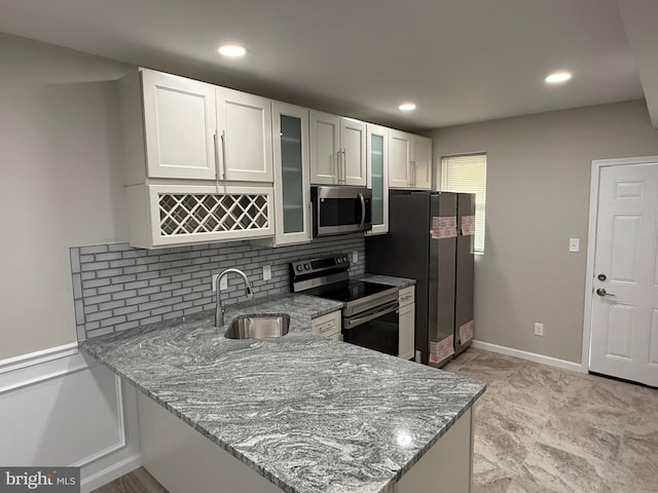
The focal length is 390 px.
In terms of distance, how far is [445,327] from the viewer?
11.9 ft

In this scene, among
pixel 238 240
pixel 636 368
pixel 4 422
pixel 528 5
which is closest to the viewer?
pixel 528 5

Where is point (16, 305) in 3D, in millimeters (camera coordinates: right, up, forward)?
(-1515, -287, 1874)

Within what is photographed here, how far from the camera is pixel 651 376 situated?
323 centimetres

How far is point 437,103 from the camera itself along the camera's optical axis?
3113 mm

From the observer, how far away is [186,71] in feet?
7.52

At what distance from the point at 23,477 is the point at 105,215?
1.36m

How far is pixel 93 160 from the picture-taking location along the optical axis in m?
2.08

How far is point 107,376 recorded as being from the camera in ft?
7.25

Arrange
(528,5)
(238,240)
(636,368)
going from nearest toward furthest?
(528,5) → (238,240) → (636,368)

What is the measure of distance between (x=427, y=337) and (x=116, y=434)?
2.50 m

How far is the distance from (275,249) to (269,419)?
6.07ft

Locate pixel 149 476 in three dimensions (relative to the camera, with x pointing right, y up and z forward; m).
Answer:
(-1.06, -1.35, 2.27)

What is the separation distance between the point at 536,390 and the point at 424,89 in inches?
103

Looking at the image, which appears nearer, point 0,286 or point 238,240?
point 0,286

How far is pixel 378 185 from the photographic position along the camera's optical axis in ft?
11.5

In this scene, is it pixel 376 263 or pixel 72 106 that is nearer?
pixel 72 106

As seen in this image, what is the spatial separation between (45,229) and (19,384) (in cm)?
77

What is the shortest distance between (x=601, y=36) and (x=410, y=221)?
1.93m

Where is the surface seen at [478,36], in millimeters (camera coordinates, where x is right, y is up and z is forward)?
(716, 1006, 1848)

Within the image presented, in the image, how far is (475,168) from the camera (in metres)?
4.07

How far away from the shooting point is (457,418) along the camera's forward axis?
1.33 meters

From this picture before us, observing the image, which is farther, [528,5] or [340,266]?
[340,266]
